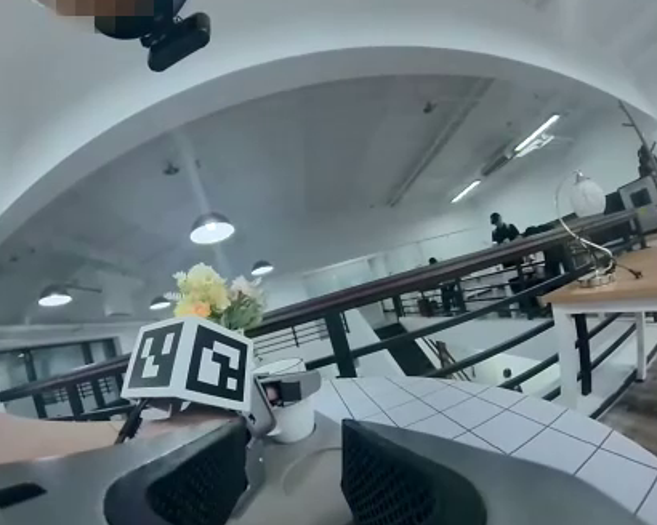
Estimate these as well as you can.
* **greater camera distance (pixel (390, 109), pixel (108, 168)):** Pixel (390, 109)
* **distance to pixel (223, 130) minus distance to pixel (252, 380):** 2.32 m
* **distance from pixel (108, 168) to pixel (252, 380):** 3.26 m
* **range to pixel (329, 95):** 2.60 m
